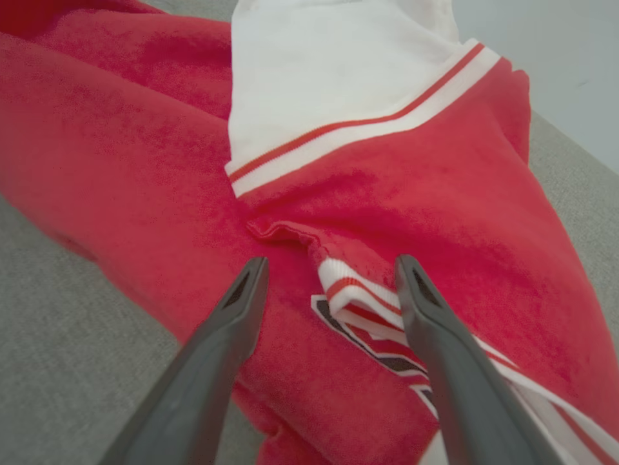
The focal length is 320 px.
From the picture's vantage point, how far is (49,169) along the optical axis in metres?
0.143

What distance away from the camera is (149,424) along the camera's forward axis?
0.188ft

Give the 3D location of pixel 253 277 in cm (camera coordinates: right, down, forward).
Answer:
(-1.7, 1.4, 10.0)

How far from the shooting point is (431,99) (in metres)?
0.149

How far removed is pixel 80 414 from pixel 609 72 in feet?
1.837

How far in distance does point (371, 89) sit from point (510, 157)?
72mm

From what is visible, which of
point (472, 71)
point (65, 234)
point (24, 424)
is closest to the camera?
point (24, 424)

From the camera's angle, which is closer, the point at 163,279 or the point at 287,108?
the point at 163,279

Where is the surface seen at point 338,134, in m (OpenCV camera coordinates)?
(0.013, -0.041, 0.136)

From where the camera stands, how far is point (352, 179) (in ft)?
0.417

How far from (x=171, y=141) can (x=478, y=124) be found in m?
0.142

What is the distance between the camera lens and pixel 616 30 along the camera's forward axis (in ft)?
1.069

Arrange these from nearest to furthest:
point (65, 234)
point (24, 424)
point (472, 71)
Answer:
point (24, 424) → point (65, 234) → point (472, 71)

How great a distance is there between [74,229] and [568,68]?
0.532 metres

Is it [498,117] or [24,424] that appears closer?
[24,424]

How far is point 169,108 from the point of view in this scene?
6.13 inches

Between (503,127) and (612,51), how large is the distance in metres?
0.355

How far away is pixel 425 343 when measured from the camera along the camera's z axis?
0.247 ft

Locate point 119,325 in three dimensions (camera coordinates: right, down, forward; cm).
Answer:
(-6.7, 3.3, 11.6)

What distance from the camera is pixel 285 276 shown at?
0.412 ft

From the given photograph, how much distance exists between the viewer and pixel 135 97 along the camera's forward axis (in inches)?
6.22

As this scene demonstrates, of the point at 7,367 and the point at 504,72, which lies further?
the point at 504,72

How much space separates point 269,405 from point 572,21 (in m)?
0.523
